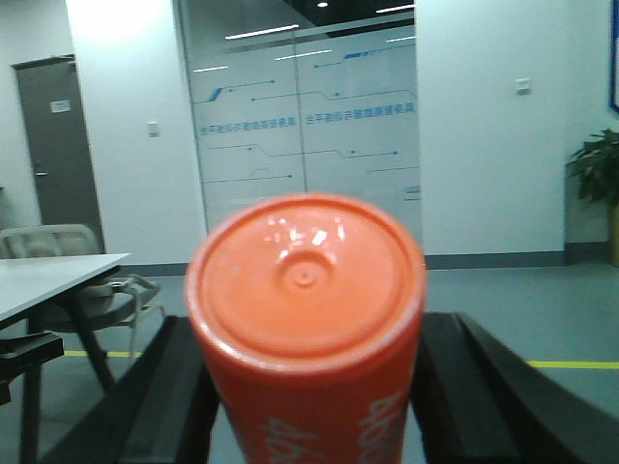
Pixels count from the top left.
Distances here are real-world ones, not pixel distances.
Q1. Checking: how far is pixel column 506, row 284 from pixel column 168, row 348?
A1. 3140 mm

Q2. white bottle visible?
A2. nope

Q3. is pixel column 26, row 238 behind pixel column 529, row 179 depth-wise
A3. nope

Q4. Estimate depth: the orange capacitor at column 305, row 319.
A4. 82 mm

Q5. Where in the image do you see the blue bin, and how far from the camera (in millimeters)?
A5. no blue bin in view

